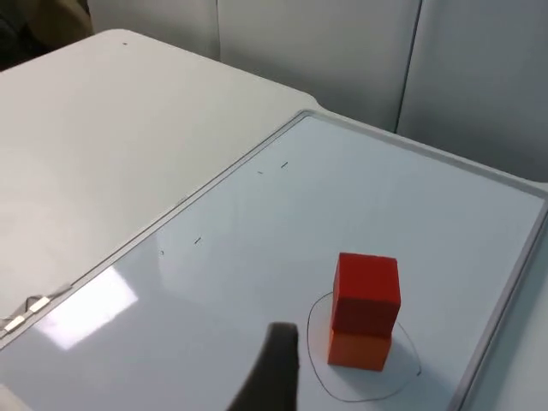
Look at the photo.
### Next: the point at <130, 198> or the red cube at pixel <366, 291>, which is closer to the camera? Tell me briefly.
Closer: the red cube at pixel <366, 291>

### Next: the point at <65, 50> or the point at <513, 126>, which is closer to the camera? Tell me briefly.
Closer: the point at <513, 126>

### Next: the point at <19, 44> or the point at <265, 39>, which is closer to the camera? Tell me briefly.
Closer: the point at <265, 39>

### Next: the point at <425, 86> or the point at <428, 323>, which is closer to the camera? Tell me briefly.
Closer: the point at <428, 323>

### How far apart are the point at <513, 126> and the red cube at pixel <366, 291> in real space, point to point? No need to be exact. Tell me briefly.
The distance is about 47 centimetres.

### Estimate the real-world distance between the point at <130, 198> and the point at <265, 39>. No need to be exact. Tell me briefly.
Somewhere around 44 centimetres.

